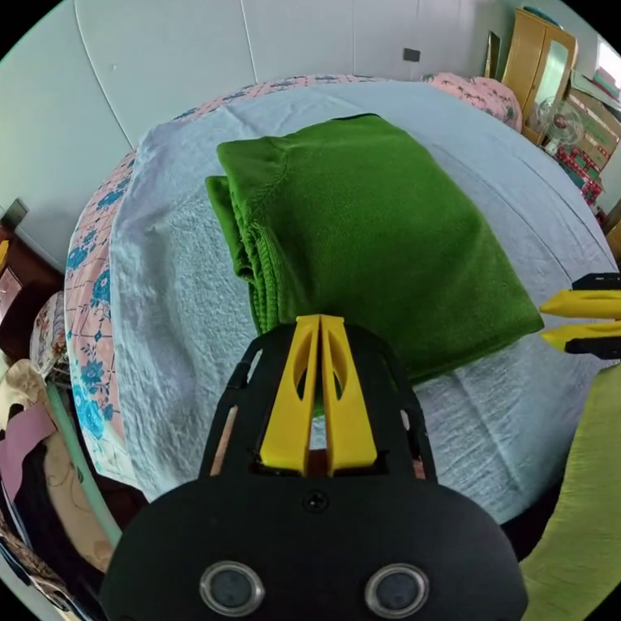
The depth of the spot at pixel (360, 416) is 7.1 cm.
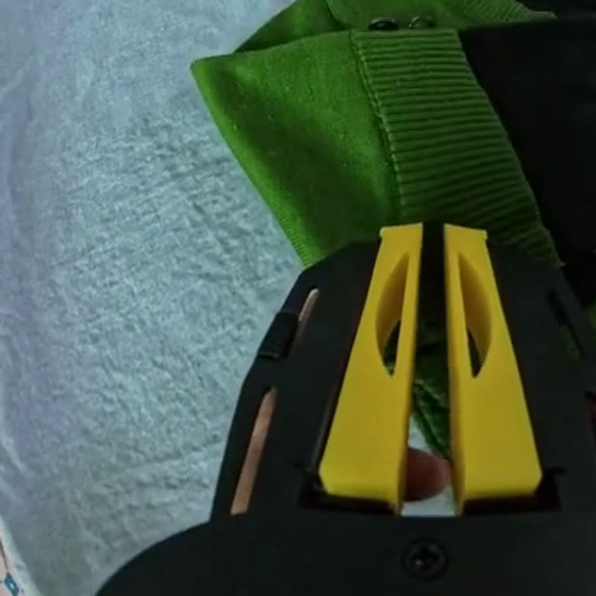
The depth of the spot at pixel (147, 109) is 25.9 cm.
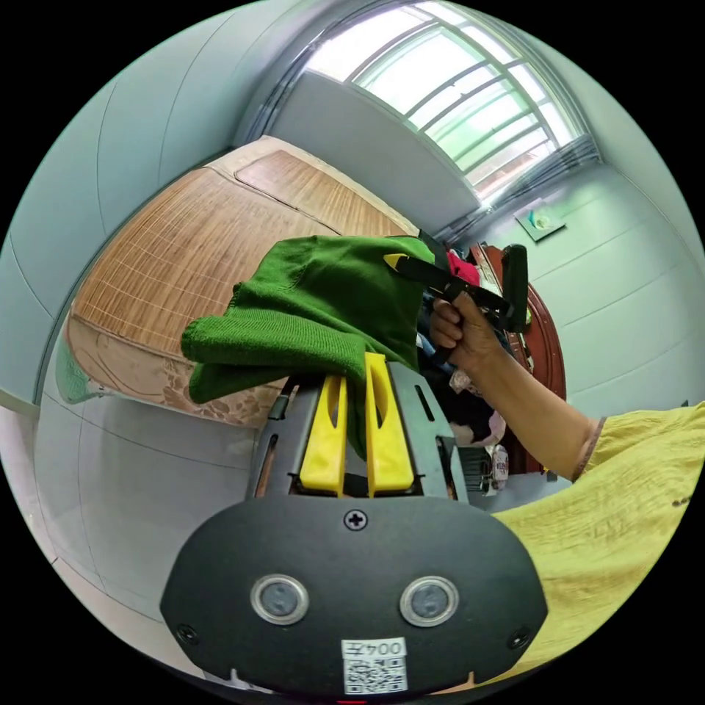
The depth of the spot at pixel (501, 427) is 73.6 cm.
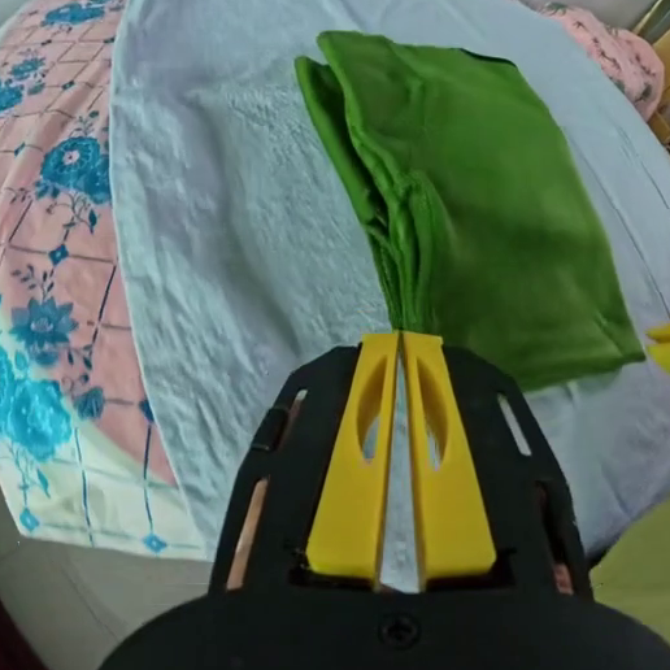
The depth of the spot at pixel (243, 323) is 23.5 cm.
